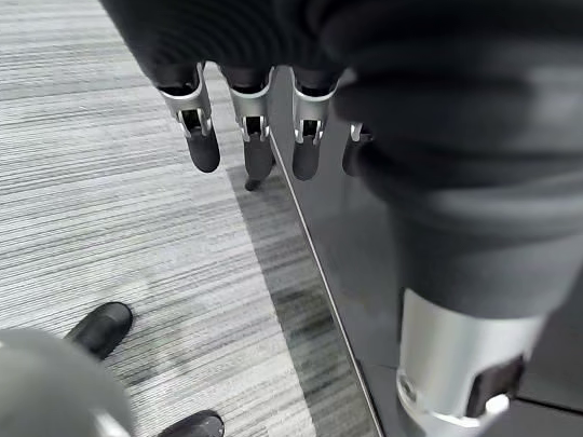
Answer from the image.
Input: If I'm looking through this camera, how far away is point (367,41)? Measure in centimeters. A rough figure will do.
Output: Roughly 6 centimeters from the viewpoint.
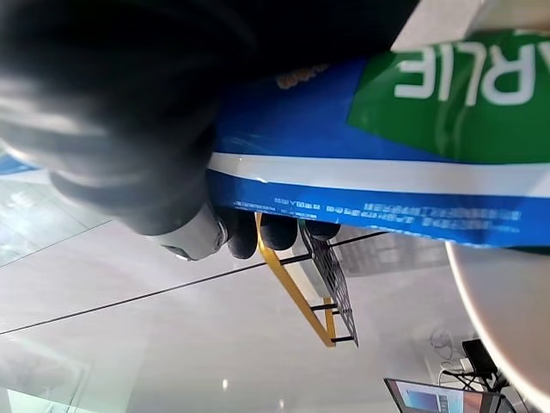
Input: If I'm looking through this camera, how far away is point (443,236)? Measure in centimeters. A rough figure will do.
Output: Roughly 7 centimeters from the viewpoint.
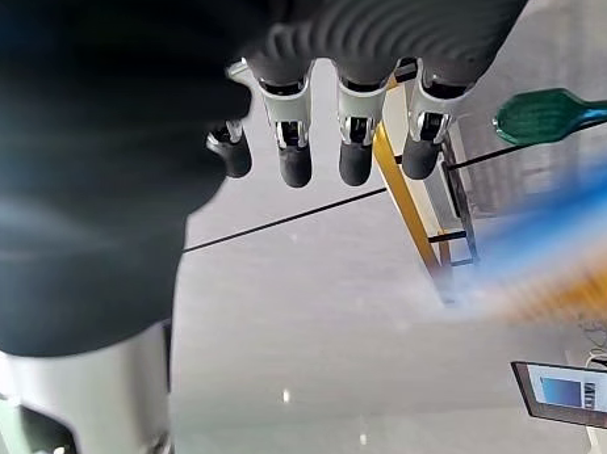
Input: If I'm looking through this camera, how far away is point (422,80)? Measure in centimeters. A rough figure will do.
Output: Roughly 14 centimeters from the viewpoint.
